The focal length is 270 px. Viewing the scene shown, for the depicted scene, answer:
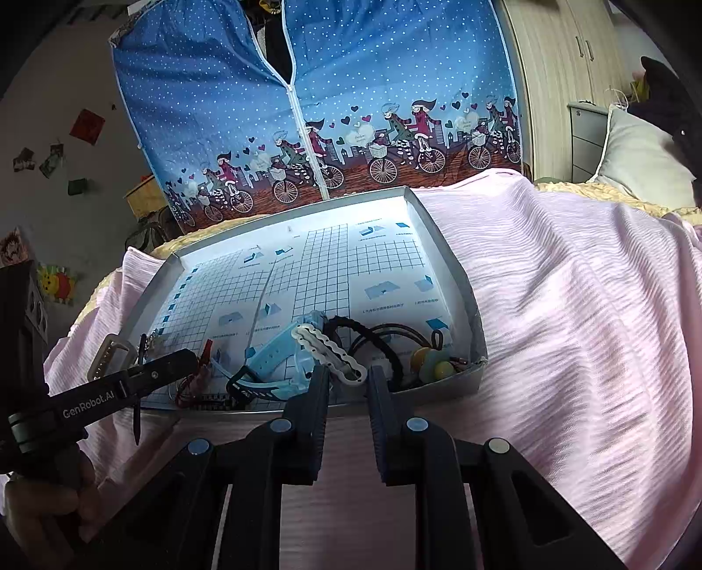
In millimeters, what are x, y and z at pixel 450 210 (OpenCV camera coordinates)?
(122, -112, 287)

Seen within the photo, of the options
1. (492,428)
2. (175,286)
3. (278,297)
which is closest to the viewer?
(492,428)

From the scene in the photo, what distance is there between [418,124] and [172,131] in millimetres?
955

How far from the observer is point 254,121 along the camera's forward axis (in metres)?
0.740

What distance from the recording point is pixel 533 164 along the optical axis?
0.771 m

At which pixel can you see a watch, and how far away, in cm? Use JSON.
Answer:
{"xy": [281, 351], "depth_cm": 17.9}

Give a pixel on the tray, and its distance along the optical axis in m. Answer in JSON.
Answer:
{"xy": [395, 252], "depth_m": 0.254}

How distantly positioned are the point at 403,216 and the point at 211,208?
998 millimetres

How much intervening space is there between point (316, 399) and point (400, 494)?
72mm

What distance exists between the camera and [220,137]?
78.5 centimetres

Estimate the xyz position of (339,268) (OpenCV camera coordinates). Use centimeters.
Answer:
(-0.7, -3.5, 25.6)

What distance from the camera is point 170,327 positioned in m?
0.265

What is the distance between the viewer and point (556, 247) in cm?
16.7

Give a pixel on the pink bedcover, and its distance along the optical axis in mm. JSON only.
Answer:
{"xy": [571, 307], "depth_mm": 142}

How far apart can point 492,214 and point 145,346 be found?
418 mm

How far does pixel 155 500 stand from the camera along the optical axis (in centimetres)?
4.2

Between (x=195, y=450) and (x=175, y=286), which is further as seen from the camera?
(x=175, y=286)

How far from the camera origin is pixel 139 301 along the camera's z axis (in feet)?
0.903

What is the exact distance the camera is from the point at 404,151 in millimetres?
773

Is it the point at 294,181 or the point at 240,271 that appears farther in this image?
the point at 294,181
